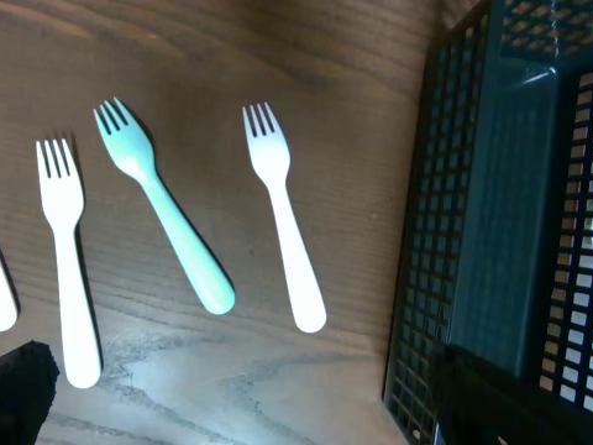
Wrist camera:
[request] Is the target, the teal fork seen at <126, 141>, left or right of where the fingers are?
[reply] left
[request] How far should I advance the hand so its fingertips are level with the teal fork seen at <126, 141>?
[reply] 181 millimeters
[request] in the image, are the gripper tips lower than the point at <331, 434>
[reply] no
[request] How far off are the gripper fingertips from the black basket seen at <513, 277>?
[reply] 278 millimeters
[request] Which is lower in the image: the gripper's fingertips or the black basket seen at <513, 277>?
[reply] the gripper's fingertips
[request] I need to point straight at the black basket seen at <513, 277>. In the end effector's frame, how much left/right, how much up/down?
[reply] 200 millimeters to the right, then 90 millimeters down
